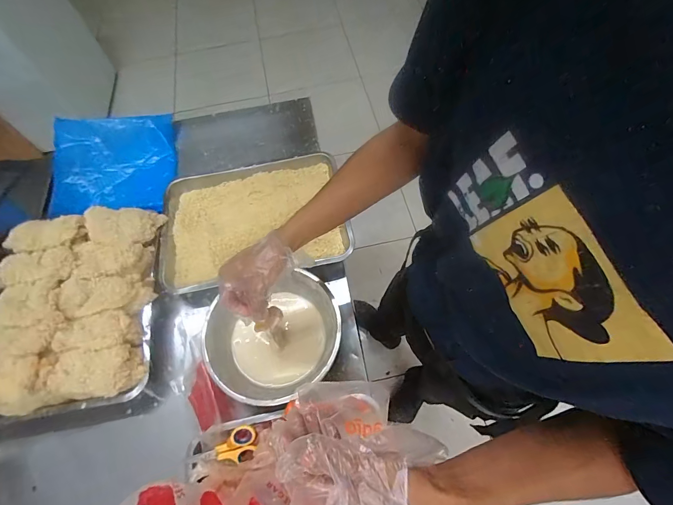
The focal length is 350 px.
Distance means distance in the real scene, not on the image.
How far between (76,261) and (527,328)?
72.9 centimetres

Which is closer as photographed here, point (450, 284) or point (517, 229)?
point (517, 229)

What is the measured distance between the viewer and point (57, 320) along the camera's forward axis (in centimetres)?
57.3

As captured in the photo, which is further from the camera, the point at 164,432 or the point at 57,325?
the point at 164,432

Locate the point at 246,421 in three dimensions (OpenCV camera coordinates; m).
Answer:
(-0.145, 0.270, 0.556)

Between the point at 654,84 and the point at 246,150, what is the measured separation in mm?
816

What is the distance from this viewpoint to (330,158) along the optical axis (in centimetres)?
79.7

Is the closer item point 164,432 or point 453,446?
point 164,432

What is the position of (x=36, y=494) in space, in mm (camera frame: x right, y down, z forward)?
(-489, 395, 568)

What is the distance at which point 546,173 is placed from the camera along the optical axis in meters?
0.210

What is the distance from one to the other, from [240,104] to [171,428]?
1.989m

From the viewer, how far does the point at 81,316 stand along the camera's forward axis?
592 millimetres

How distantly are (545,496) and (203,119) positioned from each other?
1.023m

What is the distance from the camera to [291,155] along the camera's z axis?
33.74 inches

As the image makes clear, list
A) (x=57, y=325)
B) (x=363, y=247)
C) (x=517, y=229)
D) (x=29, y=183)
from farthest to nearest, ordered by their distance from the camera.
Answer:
(x=363, y=247)
(x=29, y=183)
(x=57, y=325)
(x=517, y=229)

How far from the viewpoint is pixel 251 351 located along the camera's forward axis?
2.062 ft

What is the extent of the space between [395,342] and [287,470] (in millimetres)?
1142

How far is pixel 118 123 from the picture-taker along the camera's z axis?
83.9 centimetres

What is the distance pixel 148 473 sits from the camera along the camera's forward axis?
0.647m

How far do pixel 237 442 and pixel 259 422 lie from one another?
0.040 meters

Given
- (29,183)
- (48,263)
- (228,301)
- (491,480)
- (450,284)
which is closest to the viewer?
(491,480)

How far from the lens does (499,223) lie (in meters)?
0.260

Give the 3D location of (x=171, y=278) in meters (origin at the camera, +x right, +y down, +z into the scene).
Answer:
(-0.334, 0.051, 0.703)
